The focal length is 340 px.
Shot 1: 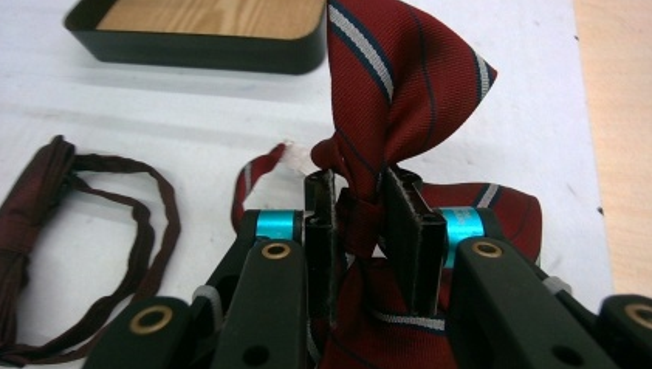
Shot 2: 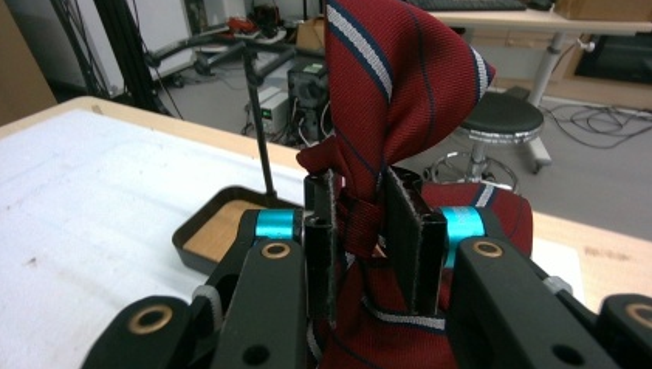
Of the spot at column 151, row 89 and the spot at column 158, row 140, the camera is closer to the spot at column 158, row 140.
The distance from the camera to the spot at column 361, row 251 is 107 millimeters.
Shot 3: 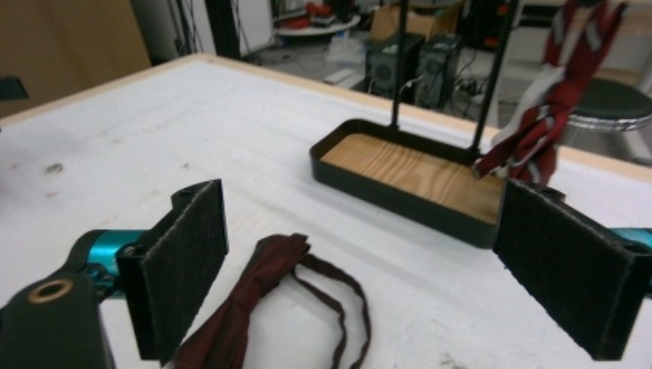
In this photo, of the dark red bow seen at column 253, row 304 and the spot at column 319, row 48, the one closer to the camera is the dark red bow seen at column 253, row 304.
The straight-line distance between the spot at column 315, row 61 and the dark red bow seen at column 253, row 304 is 2401 millimeters.
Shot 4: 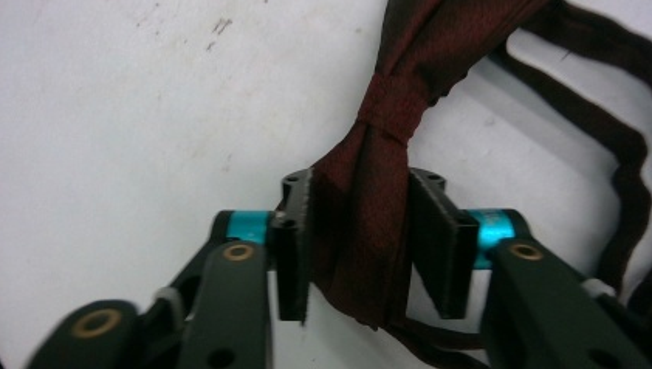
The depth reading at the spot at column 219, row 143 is 130 millimeters.
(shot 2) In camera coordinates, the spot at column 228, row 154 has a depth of 481 millimeters.
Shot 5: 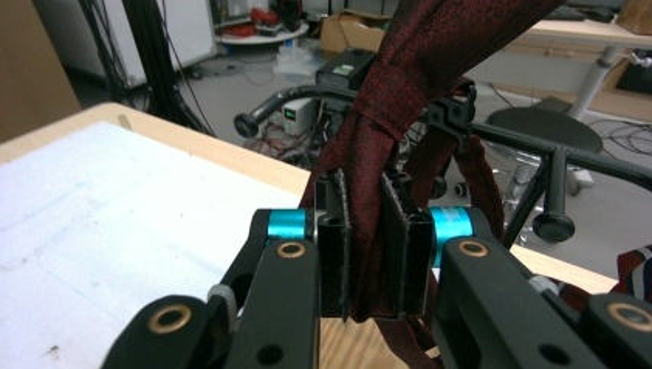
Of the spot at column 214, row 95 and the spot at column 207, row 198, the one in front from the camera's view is the spot at column 207, row 198.
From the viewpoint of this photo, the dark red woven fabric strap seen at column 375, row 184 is 94 millimeters away.
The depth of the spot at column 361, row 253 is 90 millimeters.
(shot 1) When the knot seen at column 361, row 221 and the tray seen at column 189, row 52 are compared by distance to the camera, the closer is the knot.
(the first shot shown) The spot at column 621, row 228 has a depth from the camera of 165 millimeters.
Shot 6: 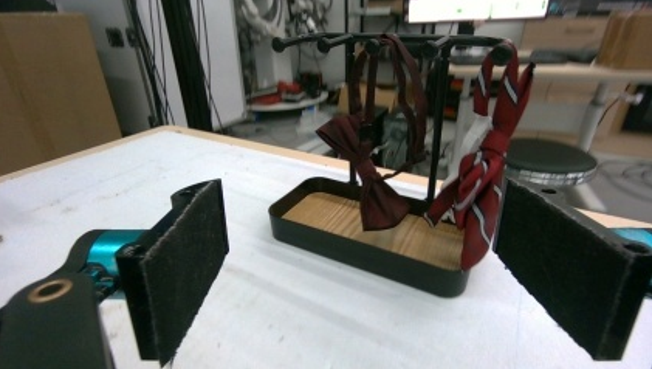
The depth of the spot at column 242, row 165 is 523 millimeters.
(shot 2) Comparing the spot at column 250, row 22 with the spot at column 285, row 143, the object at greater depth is the spot at column 250, row 22.
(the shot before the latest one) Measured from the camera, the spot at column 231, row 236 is 350 millimeters away.
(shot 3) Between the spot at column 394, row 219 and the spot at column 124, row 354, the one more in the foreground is the spot at column 124, row 354.
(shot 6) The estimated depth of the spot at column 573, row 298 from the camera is 72 millimeters.
